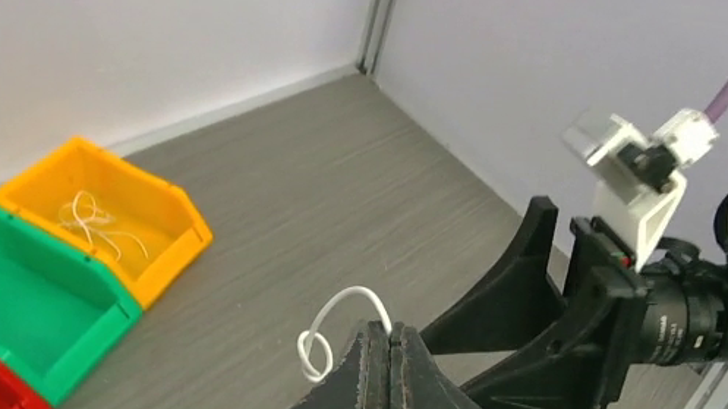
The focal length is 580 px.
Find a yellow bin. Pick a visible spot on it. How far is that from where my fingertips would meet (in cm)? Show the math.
Where the fingertips would meet: at (388, 337), depth ~ 14.9 cm
Yellow bin: at (125, 216), depth ~ 66.6 cm
Forward = object depth - fingertip depth = 66.6 - 14.9 = 51.7 cm
Right of the fingertips ~ -31.8 cm
Down from the fingertips ~ -7.7 cm
Total distance = sqrt(forward**2 + right**2 + down**2) = sqrt(51.7**2 + (-31.8)**2 + (-7.7)**2) = 61.2 cm
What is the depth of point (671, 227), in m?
0.75
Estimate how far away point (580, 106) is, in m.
0.76
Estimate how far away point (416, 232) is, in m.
0.78
